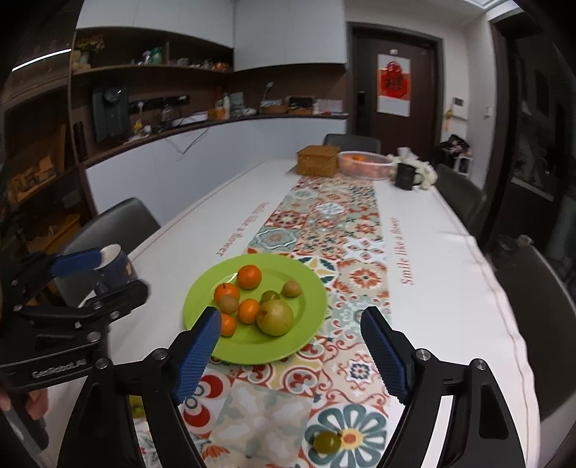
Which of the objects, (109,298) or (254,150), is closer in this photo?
(109,298)

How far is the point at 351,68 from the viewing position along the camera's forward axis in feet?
5.072

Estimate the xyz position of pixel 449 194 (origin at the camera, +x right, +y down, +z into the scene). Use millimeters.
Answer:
(627, -213, 698)

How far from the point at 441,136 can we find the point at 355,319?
2.247m

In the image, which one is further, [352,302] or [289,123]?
[289,123]

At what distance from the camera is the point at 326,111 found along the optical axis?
5.914 ft

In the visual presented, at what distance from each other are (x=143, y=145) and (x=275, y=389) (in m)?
1.192

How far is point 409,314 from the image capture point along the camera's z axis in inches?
12.17

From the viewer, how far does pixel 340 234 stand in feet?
1.665

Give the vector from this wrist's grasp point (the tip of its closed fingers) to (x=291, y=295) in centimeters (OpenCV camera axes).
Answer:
(-0.1, 3.6, 20.8)

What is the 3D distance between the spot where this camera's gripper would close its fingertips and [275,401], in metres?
0.165

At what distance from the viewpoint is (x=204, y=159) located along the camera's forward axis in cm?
136.0

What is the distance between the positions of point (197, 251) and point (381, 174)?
2.579ft

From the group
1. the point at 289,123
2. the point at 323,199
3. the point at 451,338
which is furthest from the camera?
the point at 289,123

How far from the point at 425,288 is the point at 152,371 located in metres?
0.419

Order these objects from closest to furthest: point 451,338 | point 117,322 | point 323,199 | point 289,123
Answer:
point 451,338, point 117,322, point 323,199, point 289,123

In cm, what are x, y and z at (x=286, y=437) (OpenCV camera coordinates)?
(-0.5, 20.4, 17.5)

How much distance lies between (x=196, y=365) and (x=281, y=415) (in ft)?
0.603

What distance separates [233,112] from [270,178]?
1.489 meters

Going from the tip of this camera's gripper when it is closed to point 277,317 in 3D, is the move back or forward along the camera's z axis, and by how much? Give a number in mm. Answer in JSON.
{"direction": "forward", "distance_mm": 137}

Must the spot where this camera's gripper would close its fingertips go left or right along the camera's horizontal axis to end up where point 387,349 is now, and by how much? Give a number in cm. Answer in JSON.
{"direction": "right", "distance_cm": 4.0}

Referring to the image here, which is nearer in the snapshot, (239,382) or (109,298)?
(109,298)

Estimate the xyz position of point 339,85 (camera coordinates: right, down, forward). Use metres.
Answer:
(0.455, -1.536, 1.648)

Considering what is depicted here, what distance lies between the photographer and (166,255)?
45.4cm

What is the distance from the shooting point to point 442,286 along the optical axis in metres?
0.352

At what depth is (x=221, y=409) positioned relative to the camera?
0.200 meters

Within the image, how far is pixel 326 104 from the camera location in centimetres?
176.8
